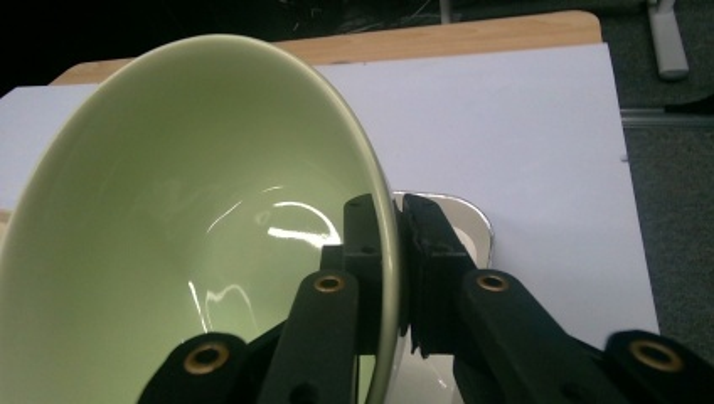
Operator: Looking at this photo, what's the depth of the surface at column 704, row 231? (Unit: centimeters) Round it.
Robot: 82cm
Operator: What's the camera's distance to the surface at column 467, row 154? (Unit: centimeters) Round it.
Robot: 25cm
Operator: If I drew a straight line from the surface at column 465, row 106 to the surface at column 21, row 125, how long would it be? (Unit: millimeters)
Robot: 565mm
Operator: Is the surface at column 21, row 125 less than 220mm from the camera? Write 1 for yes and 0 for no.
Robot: 0
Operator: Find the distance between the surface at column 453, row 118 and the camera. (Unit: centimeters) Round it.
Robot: 27cm
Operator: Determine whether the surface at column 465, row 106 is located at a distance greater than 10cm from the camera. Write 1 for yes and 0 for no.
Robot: 1
